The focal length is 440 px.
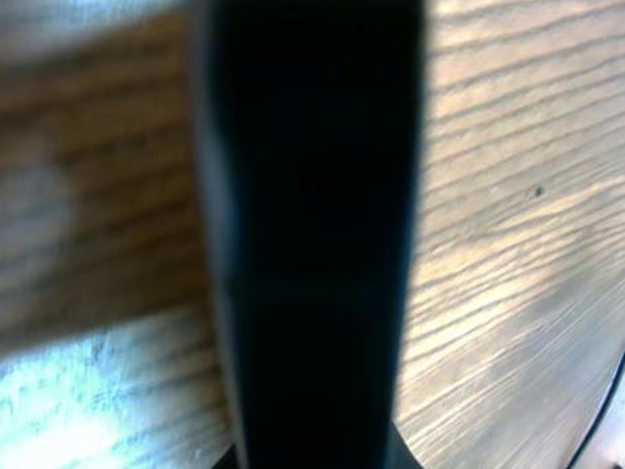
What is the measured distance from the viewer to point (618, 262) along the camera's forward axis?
0.868 feet

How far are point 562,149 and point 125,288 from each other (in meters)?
0.177

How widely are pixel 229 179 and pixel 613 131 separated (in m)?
0.201

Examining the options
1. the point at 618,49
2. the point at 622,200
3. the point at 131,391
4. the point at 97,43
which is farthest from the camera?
the point at 622,200

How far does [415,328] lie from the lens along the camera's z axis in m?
0.160

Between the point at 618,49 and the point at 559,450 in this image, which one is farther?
the point at 559,450

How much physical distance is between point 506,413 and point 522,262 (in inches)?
3.83

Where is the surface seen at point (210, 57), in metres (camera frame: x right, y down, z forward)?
(-0.020, -0.035, 0.087)

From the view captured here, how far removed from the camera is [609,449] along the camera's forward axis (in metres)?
0.413

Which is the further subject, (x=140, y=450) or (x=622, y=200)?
(x=622, y=200)

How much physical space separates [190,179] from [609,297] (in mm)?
289

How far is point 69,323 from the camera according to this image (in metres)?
0.090

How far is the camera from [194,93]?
0.089 meters

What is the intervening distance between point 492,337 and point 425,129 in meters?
0.115

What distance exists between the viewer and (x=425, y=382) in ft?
0.576

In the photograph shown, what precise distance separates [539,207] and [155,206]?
161 millimetres

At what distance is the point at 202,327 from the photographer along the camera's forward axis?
0.108 m

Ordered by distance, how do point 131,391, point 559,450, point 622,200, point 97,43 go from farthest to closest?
point 559,450
point 622,200
point 131,391
point 97,43

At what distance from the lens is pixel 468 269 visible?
0.552ft

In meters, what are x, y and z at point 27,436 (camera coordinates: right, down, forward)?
(-0.059, 0.042, 0.092)

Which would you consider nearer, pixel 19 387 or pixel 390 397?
pixel 19 387

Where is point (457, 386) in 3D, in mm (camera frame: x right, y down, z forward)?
(65, 68, 193)

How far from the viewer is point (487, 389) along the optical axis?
0.211 m
